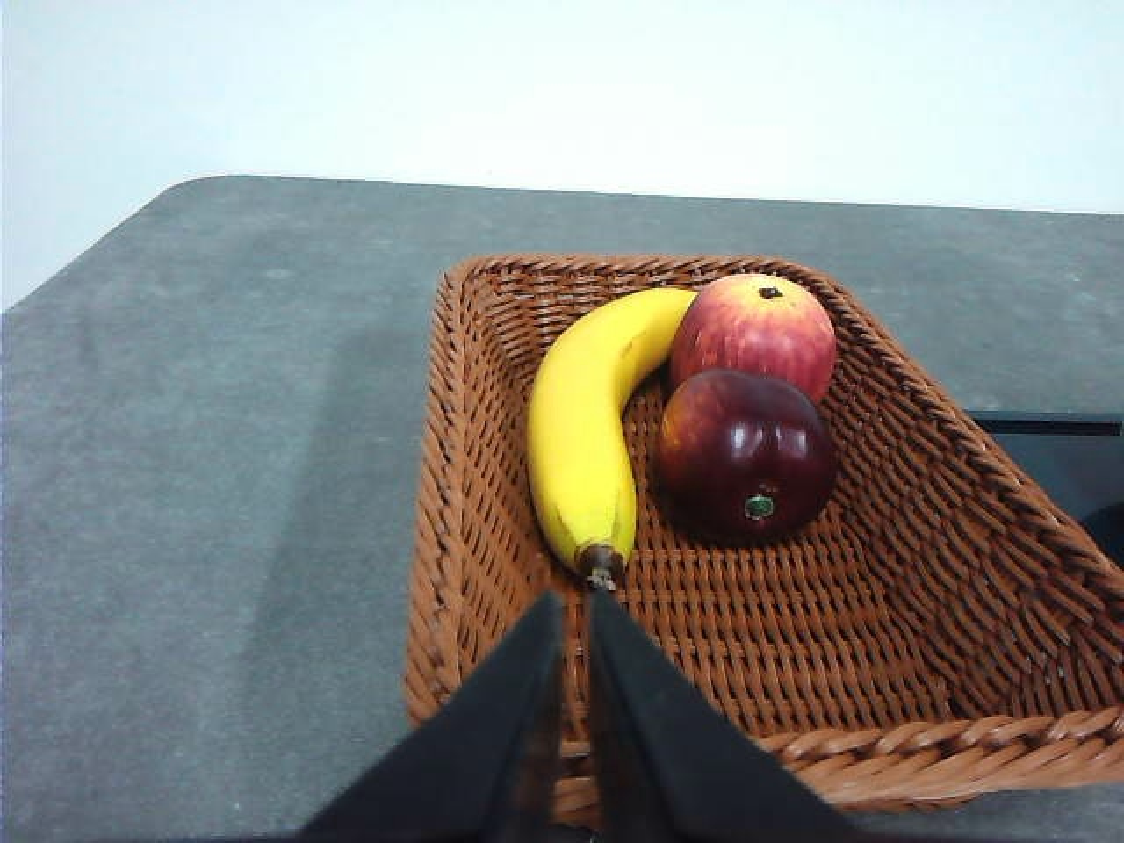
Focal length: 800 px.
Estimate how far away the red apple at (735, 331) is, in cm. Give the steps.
True span ≈ 6.6 cm
Edges: (680, 325), (837, 343)
Apparent span = √((837 - 680)² + (343 - 325)²) = 158 px
Depth = focal length · true span / apparent span = 800 · 6.6 / 158 = 33.4 cm
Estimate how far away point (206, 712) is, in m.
0.237
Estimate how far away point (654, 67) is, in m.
0.657
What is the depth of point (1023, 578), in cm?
24.0
